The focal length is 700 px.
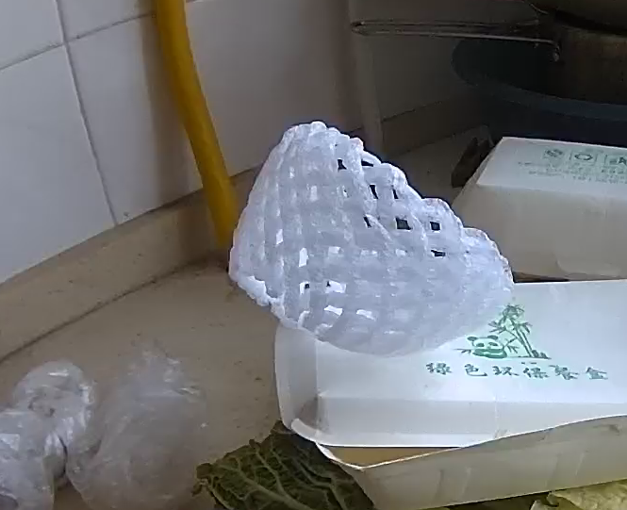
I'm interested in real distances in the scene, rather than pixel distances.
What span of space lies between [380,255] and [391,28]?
0.974 ft

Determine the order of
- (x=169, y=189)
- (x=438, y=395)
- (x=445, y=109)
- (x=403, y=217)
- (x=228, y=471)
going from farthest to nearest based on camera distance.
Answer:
(x=445, y=109)
(x=169, y=189)
(x=228, y=471)
(x=438, y=395)
(x=403, y=217)

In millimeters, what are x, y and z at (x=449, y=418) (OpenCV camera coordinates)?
(40, 49, 204)

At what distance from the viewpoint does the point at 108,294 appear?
0.458 meters

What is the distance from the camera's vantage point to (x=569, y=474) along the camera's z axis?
214mm

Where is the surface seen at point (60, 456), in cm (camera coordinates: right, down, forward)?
(-12.2, 8.8, 30.7)

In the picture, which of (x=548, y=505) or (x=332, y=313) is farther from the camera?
(x=548, y=505)

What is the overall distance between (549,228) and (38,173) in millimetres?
304

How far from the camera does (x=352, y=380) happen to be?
216mm

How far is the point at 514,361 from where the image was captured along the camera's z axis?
0.778 ft

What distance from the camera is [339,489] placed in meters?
0.236

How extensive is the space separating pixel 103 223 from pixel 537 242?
28.1 cm

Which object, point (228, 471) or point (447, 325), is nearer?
point (447, 325)

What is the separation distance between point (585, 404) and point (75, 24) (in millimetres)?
351

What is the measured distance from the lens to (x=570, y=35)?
429mm

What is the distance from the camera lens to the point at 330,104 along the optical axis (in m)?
0.503

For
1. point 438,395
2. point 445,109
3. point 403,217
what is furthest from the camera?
point 445,109

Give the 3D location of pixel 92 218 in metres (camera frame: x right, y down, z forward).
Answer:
(-0.146, -0.027, 0.449)

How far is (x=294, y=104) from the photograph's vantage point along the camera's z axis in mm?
490

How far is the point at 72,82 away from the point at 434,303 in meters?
0.305

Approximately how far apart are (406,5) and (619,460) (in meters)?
0.352

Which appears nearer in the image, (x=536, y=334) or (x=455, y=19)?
(x=536, y=334)

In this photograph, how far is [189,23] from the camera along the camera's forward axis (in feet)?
1.400
